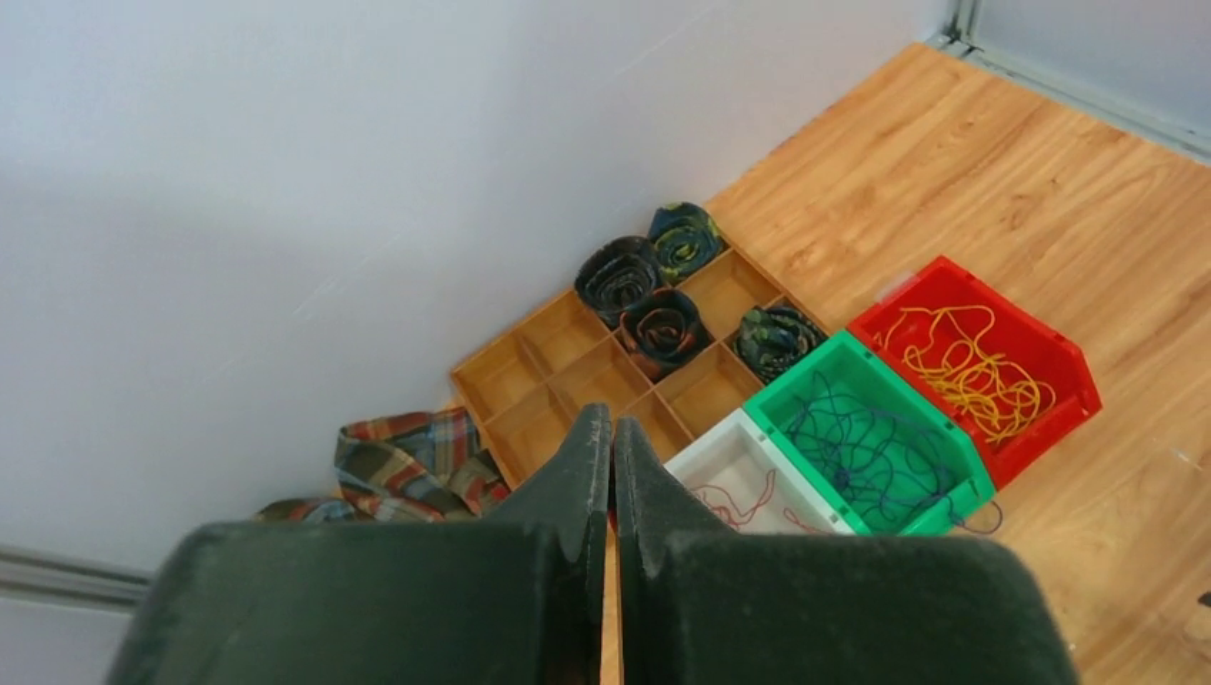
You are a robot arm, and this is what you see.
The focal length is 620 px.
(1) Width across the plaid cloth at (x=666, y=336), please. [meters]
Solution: around 0.086 m
